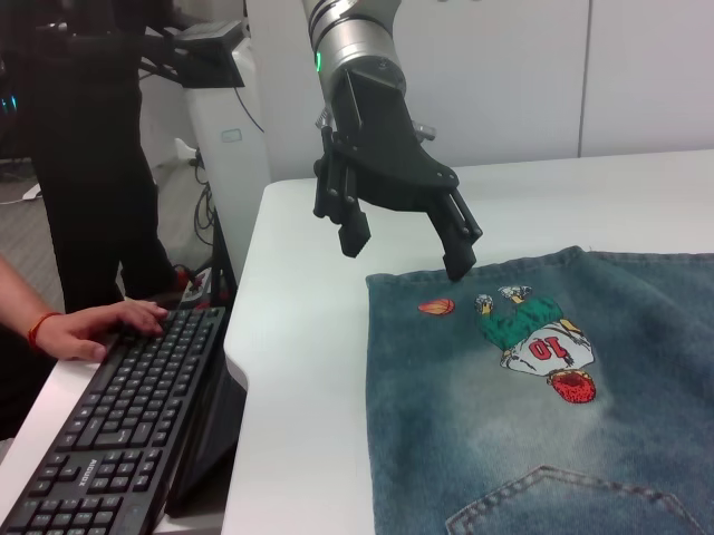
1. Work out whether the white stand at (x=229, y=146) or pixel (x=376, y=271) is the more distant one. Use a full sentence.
Ranking the white stand at (x=229, y=146) and pixel (x=376, y=271) by depth, the farther comes out as the white stand at (x=229, y=146).
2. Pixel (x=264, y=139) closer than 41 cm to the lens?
No.
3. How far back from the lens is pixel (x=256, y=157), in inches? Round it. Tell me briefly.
Pixel (x=256, y=157) lies at roughly 63 in from the camera.
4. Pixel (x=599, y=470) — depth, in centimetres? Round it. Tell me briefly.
The depth of pixel (x=599, y=470) is 39 cm.
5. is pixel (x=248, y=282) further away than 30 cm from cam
Yes.
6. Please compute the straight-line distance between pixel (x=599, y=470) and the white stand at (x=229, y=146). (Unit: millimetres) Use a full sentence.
The distance from pixel (x=599, y=470) to the white stand at (x=229, y=146) is 1345 mm.
